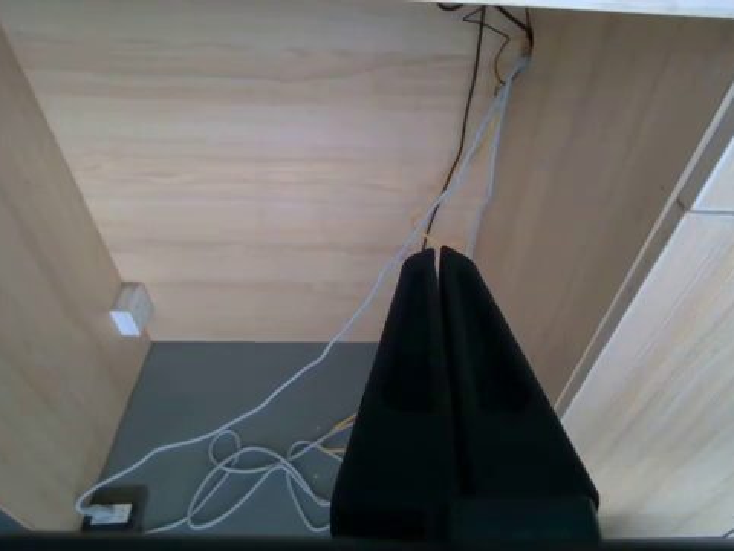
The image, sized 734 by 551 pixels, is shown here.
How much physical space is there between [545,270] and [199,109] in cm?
57.2

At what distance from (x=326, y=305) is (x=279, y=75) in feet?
1.650

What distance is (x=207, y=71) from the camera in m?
0.772

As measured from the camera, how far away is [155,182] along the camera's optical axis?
35.95 inches

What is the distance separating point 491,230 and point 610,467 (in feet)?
1.298

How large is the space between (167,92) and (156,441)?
67.6 cm

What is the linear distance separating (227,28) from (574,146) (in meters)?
0.501

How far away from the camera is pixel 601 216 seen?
465 mm

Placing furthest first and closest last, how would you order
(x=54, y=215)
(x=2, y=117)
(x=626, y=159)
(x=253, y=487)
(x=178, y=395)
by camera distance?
(x=178, y=395), (x=253, y=487), (x=54, y=215), (x=2, y=117), (x=626, y=159)

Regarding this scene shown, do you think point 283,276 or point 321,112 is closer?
point 321,112

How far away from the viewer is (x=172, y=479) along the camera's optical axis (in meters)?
1.016

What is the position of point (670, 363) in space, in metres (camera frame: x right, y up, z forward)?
(0.306, -0.089, 0.494)

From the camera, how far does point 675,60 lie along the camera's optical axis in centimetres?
36.1

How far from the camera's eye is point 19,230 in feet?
2.588

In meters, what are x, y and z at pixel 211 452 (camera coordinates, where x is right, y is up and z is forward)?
(-0.307, -0.355, 1.044)

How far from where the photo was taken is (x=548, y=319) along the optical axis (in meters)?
0.590

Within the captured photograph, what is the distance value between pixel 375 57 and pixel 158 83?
326 mm

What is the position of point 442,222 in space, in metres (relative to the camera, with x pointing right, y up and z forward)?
(0.142, 0.096, 0.944)

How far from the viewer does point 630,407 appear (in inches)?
21.82

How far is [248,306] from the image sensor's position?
113.2 cm

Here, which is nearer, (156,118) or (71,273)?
(156,118)

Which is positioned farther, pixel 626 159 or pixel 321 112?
pixel 321 112

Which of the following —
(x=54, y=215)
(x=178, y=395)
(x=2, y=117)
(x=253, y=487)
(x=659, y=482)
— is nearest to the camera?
(x=659, y=482)
